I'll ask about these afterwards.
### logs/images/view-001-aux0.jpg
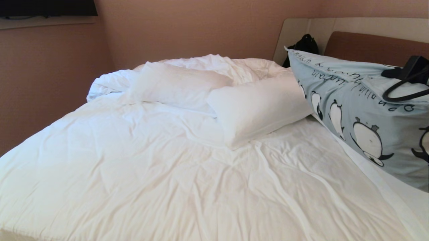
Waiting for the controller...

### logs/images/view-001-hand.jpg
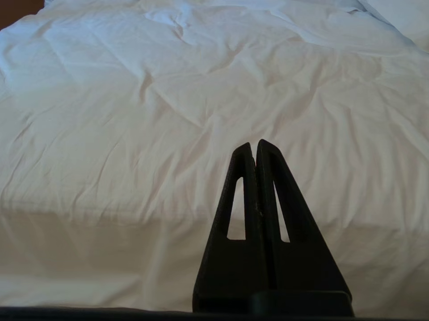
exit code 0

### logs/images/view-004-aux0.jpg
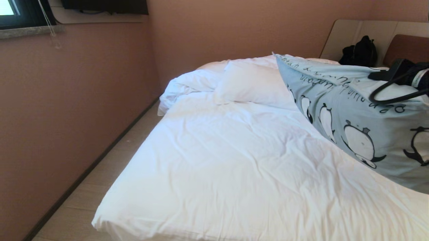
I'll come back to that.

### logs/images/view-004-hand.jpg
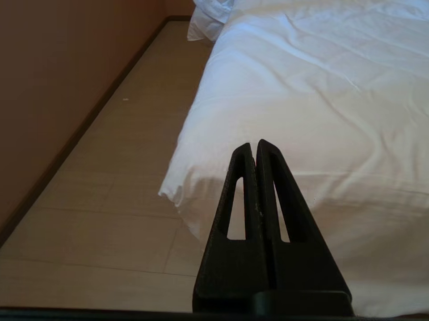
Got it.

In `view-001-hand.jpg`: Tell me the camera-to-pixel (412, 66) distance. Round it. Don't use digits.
fifty-four centimetres

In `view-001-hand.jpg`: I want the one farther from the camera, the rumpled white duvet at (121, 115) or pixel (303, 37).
pixel (303, 37)

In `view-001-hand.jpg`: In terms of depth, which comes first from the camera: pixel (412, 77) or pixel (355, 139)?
pixel (355, 139)

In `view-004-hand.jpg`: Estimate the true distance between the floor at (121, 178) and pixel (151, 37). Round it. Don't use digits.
one hundred thirty-eight centimetres

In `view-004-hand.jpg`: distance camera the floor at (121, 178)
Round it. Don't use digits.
one hundred nineteen centimetres

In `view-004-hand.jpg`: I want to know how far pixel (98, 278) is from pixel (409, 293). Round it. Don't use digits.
eighty-one centimetres

